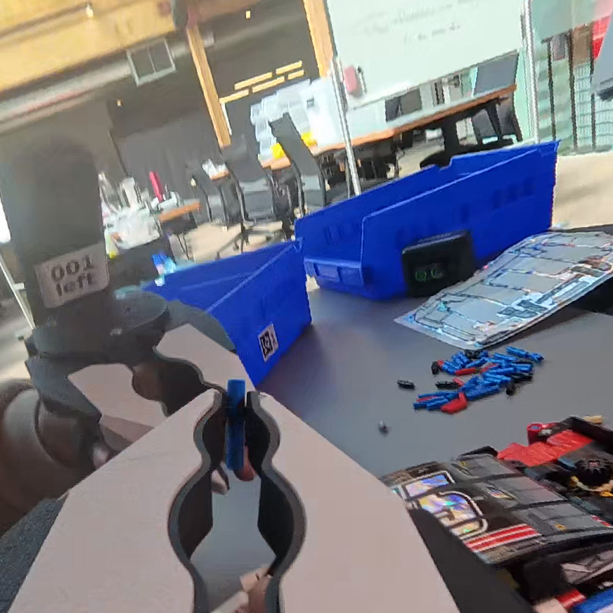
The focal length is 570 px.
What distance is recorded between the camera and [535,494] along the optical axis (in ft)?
0.712

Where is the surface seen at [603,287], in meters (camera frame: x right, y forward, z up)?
(0.267, 0.580, 0.003)

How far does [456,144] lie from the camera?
12.286 feet

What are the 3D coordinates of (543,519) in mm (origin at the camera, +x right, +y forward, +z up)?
(83, 198, -78)

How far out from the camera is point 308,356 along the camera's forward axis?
2.069 feet

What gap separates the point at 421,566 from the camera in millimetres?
79

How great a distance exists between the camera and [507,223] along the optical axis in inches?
31.56

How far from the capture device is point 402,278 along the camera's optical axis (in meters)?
0.750

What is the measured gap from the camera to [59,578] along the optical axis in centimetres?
6.9

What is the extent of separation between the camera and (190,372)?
0.259 metres

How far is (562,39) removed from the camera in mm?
5661
